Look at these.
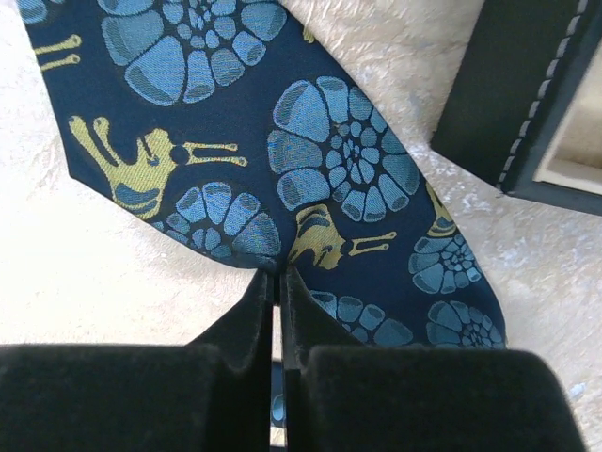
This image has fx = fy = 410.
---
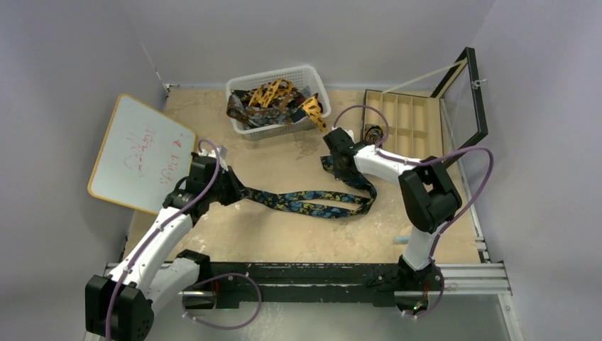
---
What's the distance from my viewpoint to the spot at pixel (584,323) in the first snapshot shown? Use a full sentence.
Measured from the camera, the spot at pixel (584,323) in the first snapshot shown is 19.8 centimeters away.
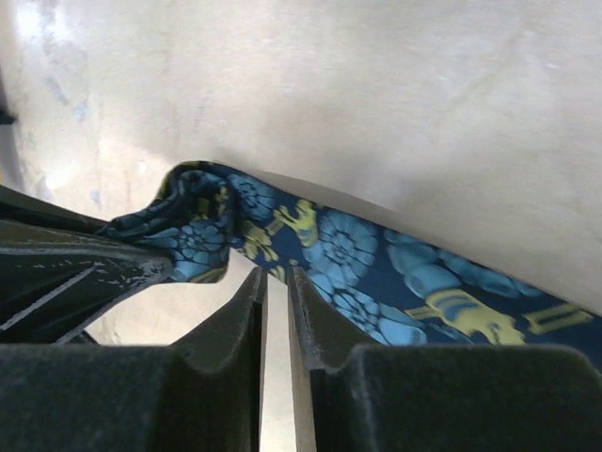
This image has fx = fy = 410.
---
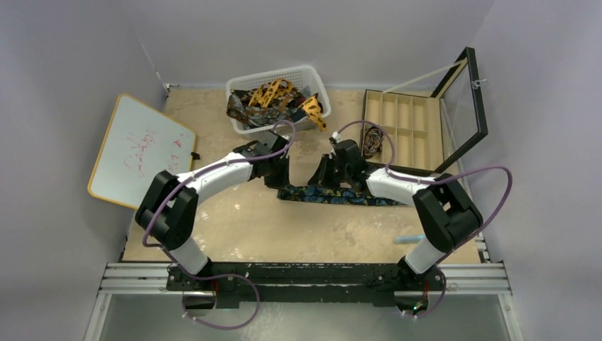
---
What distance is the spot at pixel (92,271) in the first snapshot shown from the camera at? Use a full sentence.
The spot at pixel (92,271) in the first snapshot shown is at a depth of 15.0 centimeters.
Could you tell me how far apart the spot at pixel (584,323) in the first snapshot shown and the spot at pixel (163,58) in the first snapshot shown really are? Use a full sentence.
Taking depth into account, the spot at pixel (584,323) in the first snapshot shown and the spot at pixel (163,58) in the first snapshot shown are 21.5 centimeters apart.
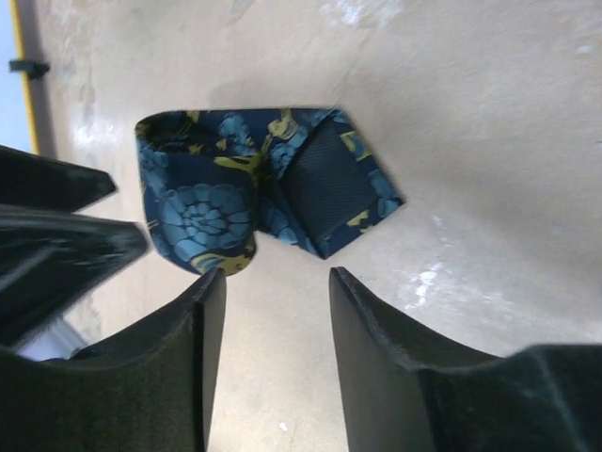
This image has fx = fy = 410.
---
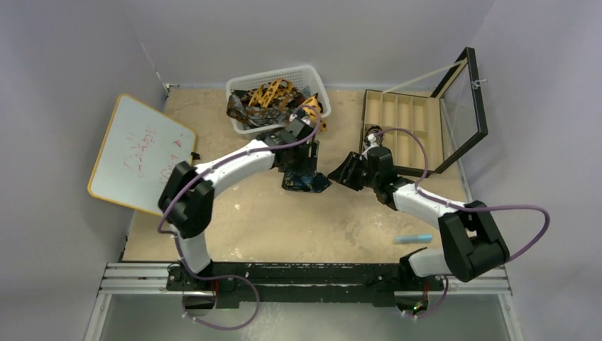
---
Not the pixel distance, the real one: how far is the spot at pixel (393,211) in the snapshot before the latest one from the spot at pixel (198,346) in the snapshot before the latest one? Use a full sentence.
The distance separating the spot at pixel (393,211) in the snapshot before the latest one and the spot at pixel (198,346) in the snapshot before the latest one is roughly 12.4 centimeters.
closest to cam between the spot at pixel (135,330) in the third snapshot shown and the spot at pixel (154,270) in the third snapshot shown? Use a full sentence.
Between the spot at pixel (135,330) in the third snapshot shown and the spot at pixel (154,270) in the third snapshot shown, the one more in the foreground is the spot at pixel (154,270) in the third snapshot shown.
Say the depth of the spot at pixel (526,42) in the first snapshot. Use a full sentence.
Judging by eye, the spot at pixel (526,42) in the first snapshot is 10.8 centimeters from the camera.
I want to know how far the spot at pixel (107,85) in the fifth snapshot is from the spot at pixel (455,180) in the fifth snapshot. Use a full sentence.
The distance of the spot at pixel (107,85) in the fifth snapshot from the spot at pixel (455,180) in the fifth snapshot is about 33.9 centimeters.
